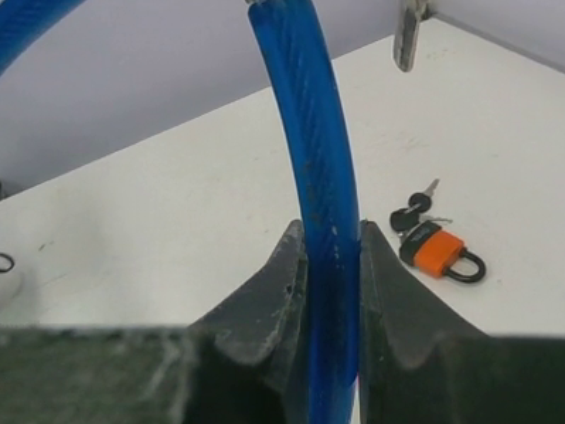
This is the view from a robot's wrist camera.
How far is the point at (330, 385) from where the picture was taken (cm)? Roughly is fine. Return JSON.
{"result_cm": 12}

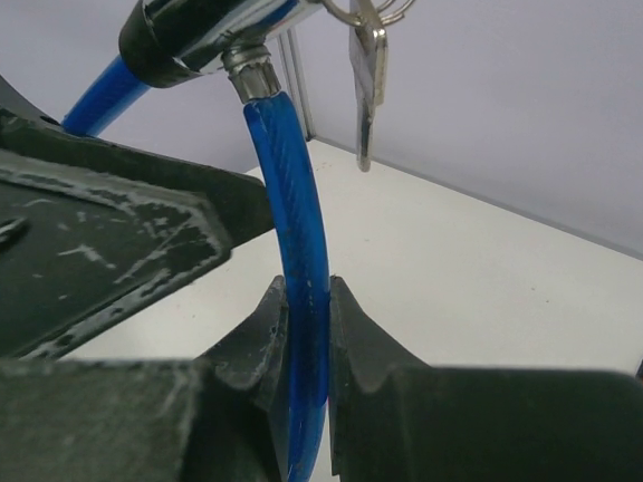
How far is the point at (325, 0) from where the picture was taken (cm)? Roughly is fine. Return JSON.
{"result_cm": 9}

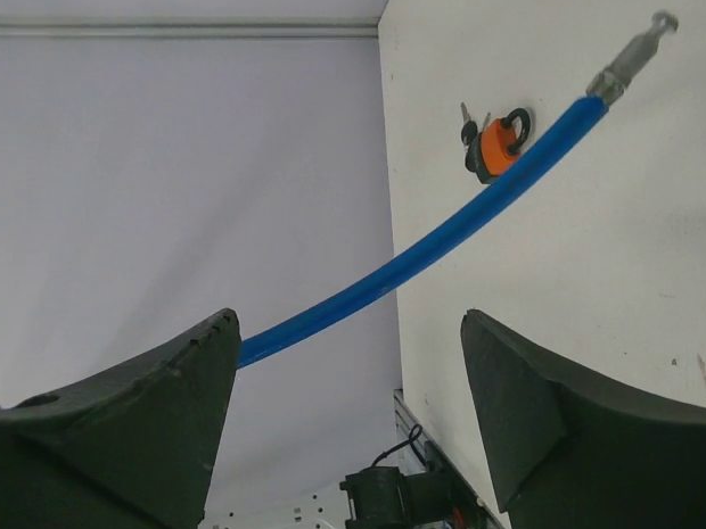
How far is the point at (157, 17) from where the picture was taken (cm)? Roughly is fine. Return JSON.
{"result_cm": 79}

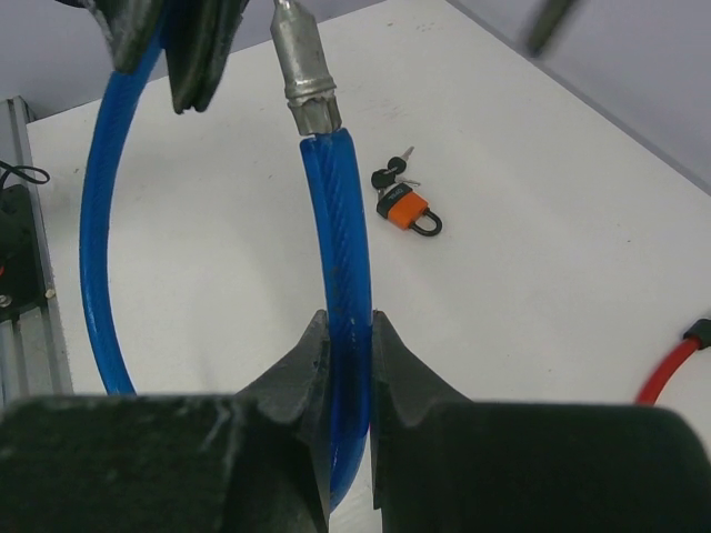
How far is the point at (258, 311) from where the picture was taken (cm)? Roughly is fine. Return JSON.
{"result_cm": 44}

